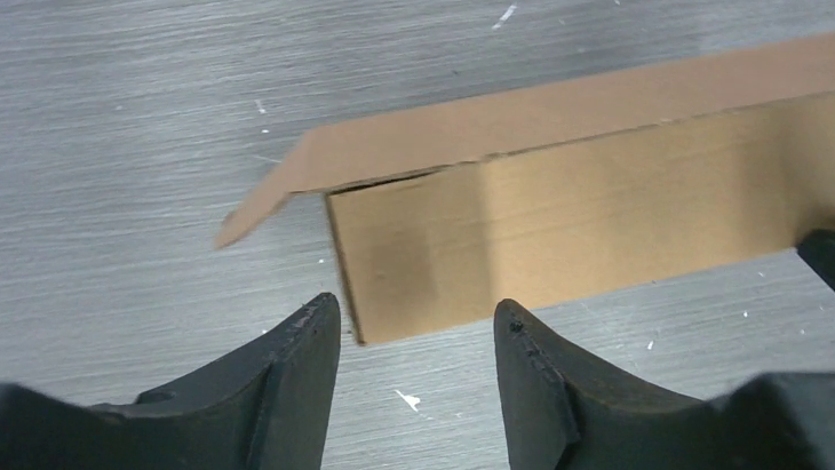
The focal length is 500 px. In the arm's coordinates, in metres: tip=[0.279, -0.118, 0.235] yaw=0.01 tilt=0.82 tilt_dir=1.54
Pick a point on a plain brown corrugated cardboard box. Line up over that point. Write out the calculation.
Plain brown corrugated cardboard box: at (546, 194)
Where the gripper would land: (411, 288)
Offset right in the picture ≈ 0.050 m
Offset up in the picture ≈ 0.035 m
Picture right, in the arm's axes = (cos(yaw), sin(yaw)) = (cos(0.01), sin(0.01)) = (1.000, 0.010)
Picture up, in the arm's axes = (-sin(yaw), cos(yaw)) = (-0.010, 1.000)
Move = offset right · picture right + offset up · picture up = 0.050 · (1.000, 0.010) + 0.035 · (-0.010, 1.000) = (0.050, 0.036) m
New position = tip + move = (0.279, -0.118) + (0.050, 0.036) = (0.329, -0.082) m
Distance to move = √(0.050² + 0.036²) = 0.062 m
Lined up before moving (within 0.02 m)? 0.062 ≥ 0.02, so no
